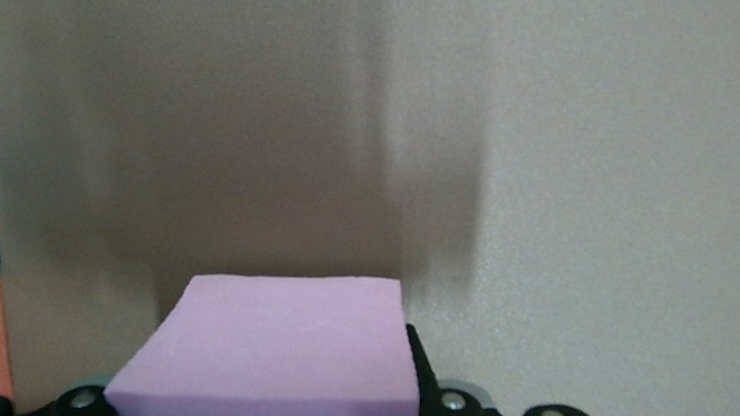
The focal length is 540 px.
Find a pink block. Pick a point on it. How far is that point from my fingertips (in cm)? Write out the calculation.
Where the fingertips would meet: pixel (291, 364), depth: about 16.4 cm
Pink block: pixel (272, 383), depth: about 11.4 cm
Ahead = object depth - fingertip depth = 11.4 - 16.4 = -5.0 cm
Right of the fingertips: about -0.1 cm
Down from the fingertips: about -1.5 cm
Total distance = sqrt(ahead^2 + right^2 + down^2) = sqrt((-5.0)^2 + (-0.1)^2 + (-1.5)^2) = 5.2 cm
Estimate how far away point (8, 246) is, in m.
0.17
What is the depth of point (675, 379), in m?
0.17
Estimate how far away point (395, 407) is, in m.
0.11
